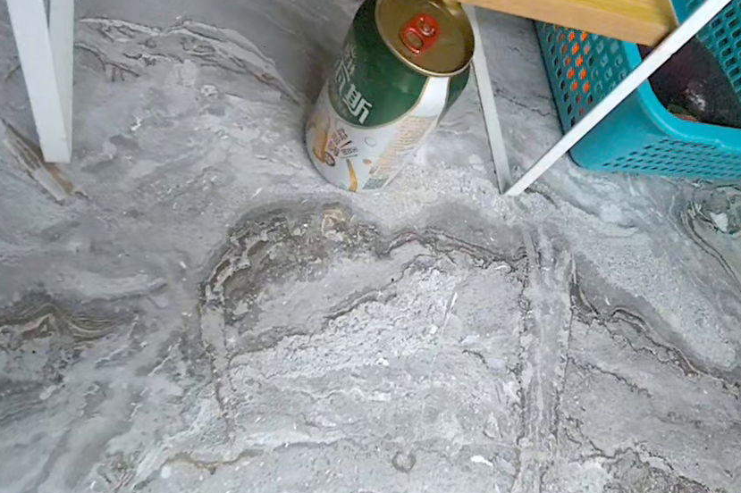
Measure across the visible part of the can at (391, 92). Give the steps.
True size ≈ 6.0 cm
Opposite edges: (333, 66), (441, 114)
Apparent size = √((441 − 333)² + (114 − 66)²) = 118 px
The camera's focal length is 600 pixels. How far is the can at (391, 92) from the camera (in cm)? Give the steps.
Distance from the camera = focal length × true size ÷ apparent size = 600 × 6.0 ÷ 118 = 30.5 cm
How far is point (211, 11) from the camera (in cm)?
38.3
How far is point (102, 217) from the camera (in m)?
0.313
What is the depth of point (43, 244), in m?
0.297
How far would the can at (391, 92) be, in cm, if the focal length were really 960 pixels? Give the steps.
Distance from the camera = focal length × true size ÷ apparent size = 960 × 6.0 ÷ 118 = 48.8 cm
